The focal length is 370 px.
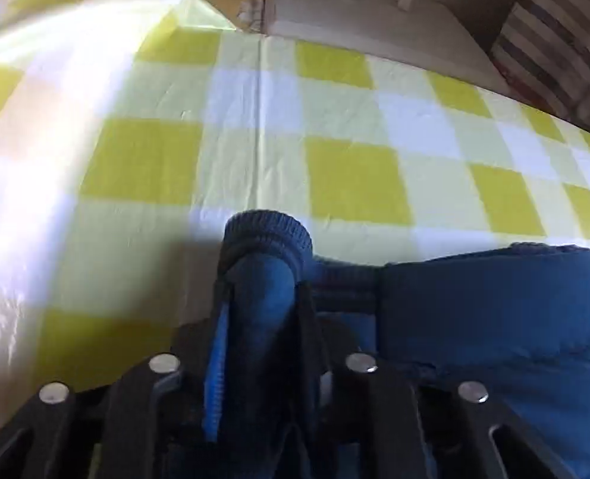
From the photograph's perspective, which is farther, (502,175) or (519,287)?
(502,175)

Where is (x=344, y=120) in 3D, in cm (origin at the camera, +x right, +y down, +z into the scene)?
(3.0, -7.1, 21.3)

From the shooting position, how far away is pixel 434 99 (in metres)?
0.251

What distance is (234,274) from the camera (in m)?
0.113

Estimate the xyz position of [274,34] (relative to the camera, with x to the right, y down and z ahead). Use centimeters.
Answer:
(-2.8, -32.8, 52.2)

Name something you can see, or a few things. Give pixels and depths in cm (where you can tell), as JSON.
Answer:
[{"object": "dark knitted cuff", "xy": [268, 236], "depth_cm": 12.1}, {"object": "blue quilted puffer jacket", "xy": [562, 349]}, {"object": "white nightstand", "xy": [354, 10], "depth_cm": 62.5}]

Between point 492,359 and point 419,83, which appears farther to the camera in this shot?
point 419,83

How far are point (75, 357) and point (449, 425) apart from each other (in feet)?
0.414

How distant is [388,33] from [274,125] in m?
0.552

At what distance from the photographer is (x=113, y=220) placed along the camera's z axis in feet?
0.487

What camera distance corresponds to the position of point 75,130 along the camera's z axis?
15.7cm

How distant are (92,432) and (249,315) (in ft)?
0.178

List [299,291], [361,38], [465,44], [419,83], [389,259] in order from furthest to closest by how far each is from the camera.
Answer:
[465,44]
[361,38]
[419,83]
[389,259]
[299,291]

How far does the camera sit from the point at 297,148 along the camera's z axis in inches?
7.59

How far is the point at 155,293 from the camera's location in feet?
0.454

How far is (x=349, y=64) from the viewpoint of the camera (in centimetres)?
24.7

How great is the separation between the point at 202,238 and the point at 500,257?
0.450ft

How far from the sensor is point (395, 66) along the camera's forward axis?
26.2cm
